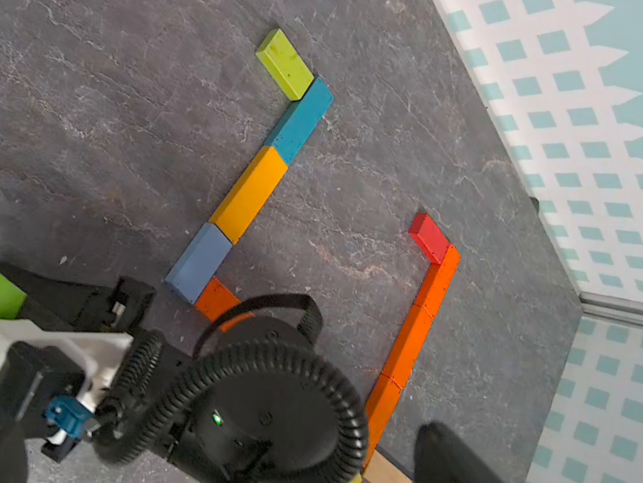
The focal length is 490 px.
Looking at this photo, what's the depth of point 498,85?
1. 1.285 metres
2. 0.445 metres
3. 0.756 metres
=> 3.
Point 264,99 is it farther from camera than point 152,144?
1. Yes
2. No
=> 1.
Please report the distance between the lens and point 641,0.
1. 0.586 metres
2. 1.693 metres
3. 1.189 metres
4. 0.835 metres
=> 1.
